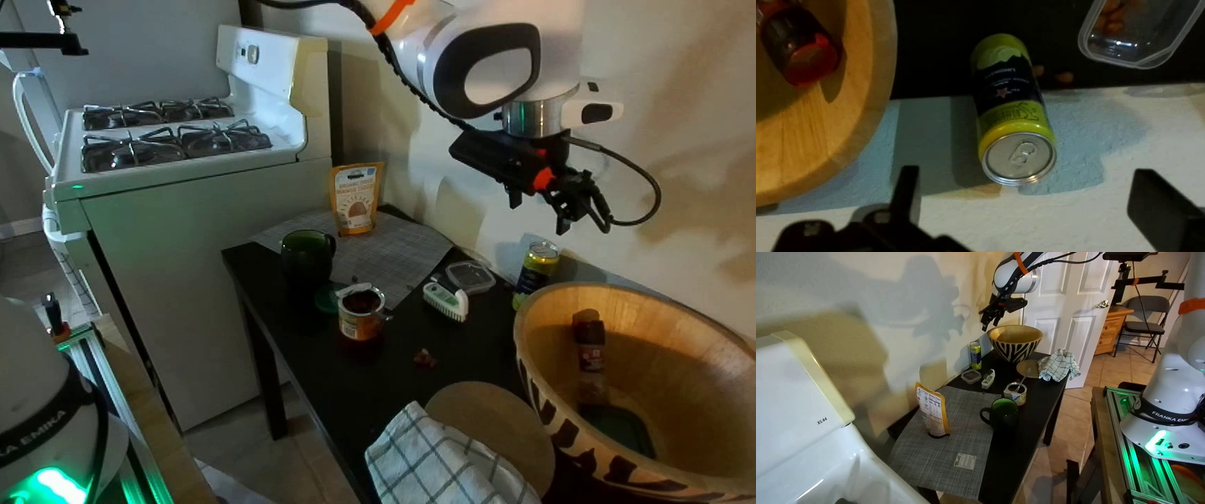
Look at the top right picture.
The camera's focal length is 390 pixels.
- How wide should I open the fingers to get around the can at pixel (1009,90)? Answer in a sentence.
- I'd say 5.0 cm.
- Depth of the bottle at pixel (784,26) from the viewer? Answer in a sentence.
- Its depth is about 25.1 cm.
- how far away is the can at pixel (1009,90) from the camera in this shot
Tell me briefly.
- Estimated at 29.6 cm.
